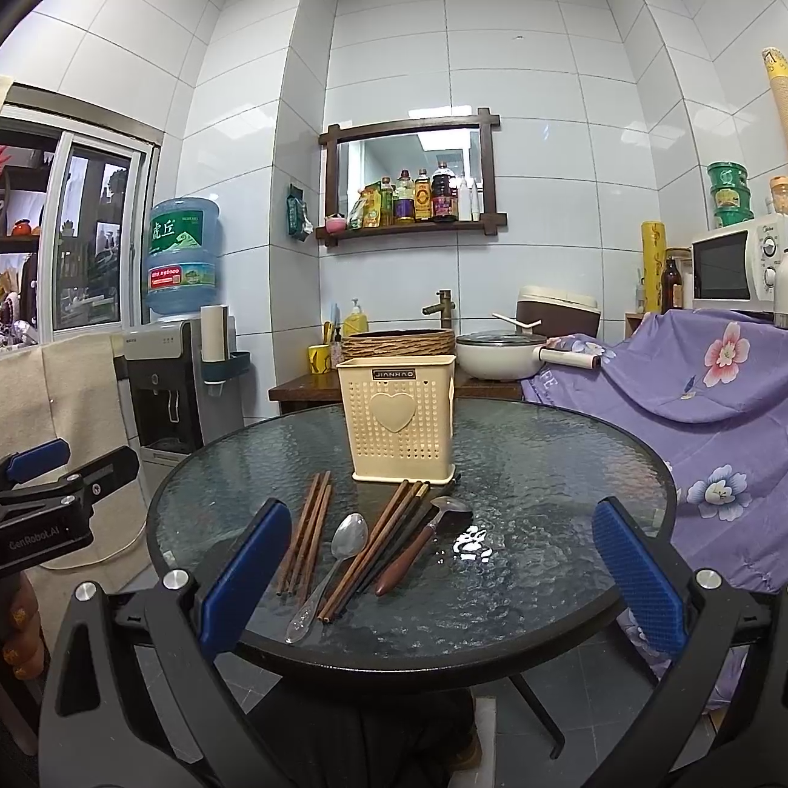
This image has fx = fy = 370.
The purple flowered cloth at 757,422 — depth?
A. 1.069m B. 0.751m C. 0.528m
C
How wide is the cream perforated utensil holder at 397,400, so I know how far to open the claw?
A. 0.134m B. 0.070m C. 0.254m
A
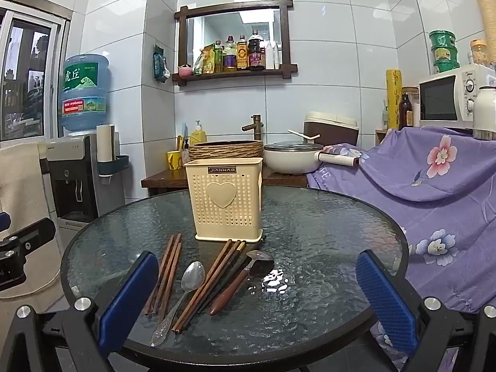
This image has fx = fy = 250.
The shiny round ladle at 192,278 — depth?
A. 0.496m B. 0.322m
B
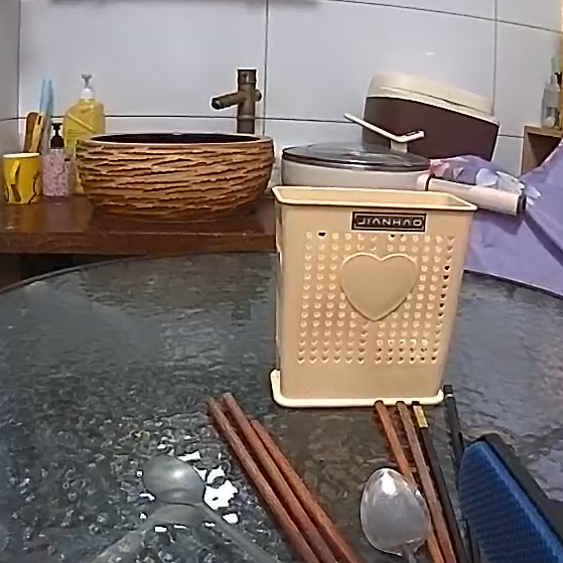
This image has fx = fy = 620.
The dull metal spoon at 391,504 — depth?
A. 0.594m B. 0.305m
B
